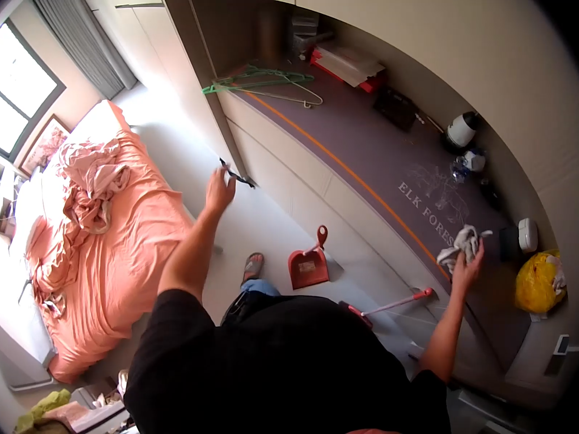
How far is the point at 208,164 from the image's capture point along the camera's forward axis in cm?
165.4

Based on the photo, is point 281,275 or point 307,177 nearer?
point 307,177

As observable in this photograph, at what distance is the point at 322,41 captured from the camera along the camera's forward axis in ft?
2.07

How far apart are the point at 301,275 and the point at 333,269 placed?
0.701 ft

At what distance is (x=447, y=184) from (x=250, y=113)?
0.69 metres

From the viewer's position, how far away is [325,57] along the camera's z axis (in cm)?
62.2

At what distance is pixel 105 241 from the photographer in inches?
37.75

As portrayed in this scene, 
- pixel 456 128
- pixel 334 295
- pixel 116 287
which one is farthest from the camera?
pixel 334 295

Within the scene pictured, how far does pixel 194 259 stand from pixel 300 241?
1.37 m

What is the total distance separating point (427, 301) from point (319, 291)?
2.717 ft

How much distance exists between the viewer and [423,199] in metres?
0.56

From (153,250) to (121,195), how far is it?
418 mm

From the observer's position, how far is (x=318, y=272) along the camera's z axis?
139.8 cm

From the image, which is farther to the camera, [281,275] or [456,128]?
[281,275]

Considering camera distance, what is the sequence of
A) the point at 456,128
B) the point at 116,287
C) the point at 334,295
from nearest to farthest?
the point at 456,128, the point at 116,287, the point at 334,295

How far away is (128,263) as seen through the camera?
3.096 ft

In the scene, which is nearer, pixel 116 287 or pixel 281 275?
pixel 116 287

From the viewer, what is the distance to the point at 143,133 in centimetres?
169.0

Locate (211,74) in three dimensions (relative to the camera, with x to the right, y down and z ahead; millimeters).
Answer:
(-269, -521, 651)

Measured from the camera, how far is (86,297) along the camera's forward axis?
857 millimetres

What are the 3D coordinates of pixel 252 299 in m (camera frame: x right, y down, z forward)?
(-0.096, 0.220, 0.562)

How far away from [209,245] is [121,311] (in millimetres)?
918

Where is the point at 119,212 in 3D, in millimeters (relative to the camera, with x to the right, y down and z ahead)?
(-969, -31, 1005)
